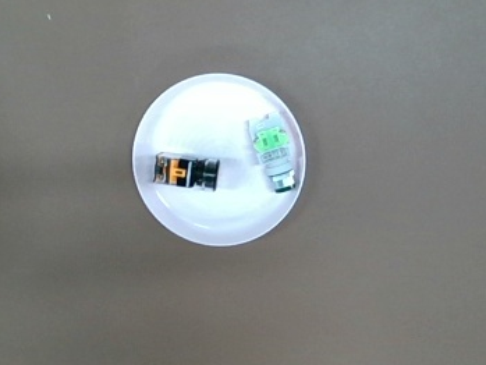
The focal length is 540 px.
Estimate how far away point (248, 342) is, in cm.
63.3
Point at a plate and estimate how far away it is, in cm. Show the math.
Position in the image: (198, 119)
Edges: (132, 160), (305, 160)
Size in pixels = 305 - 132 = 173 px
Real size ~ 18.5 cm
Distance = focal length * real size / size in pixels = 540 * 18.5 / 173 = 57.7 cm
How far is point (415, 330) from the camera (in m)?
0.622
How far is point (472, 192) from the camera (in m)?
0.584
